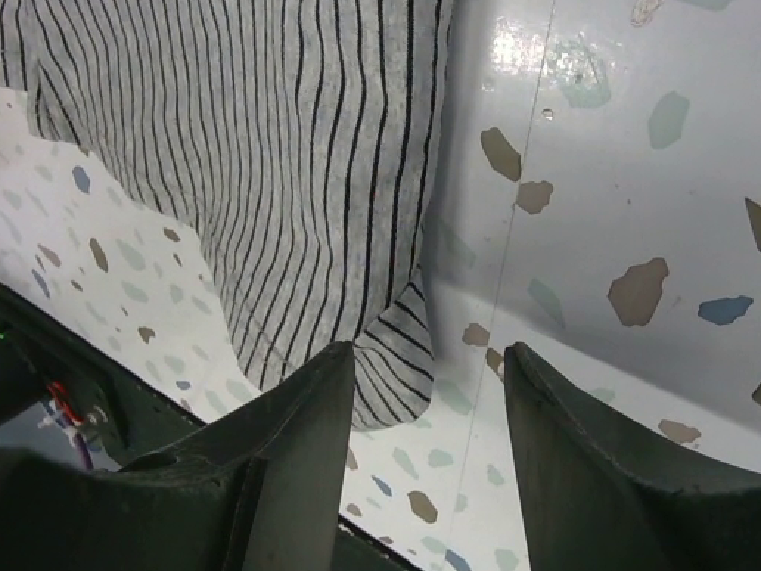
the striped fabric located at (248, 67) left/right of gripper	Left
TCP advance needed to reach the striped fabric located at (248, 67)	6 centimeters
